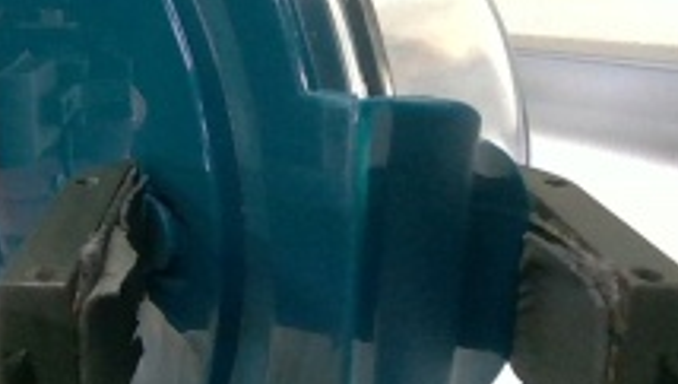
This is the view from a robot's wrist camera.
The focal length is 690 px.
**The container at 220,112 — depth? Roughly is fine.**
The camera is 8 centimeters from the container at 220,112.

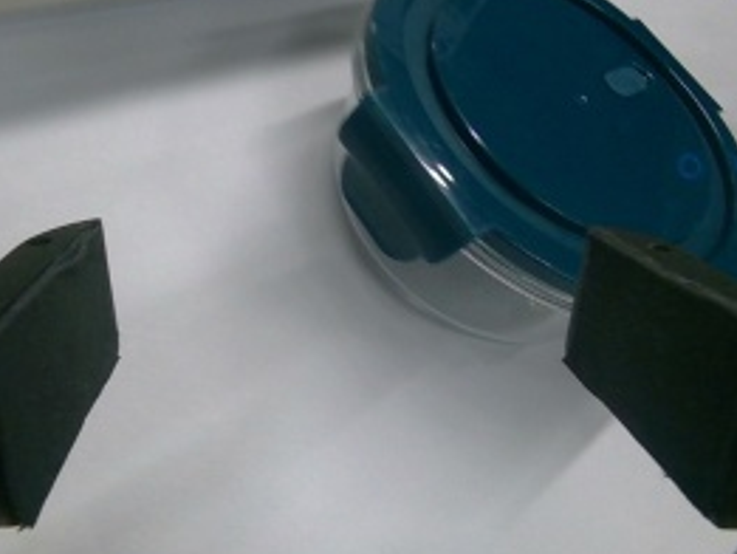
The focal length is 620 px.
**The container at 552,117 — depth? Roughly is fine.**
The camera is 19 centimeters from the container at 552,117.

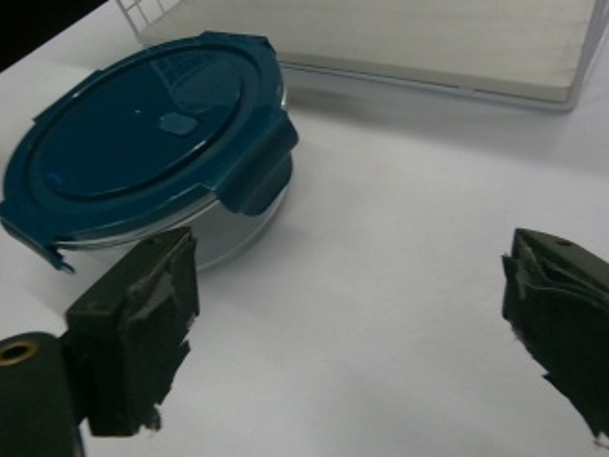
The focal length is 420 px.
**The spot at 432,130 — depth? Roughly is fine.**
The camera is 25 centimeters from the spot at 432,130.

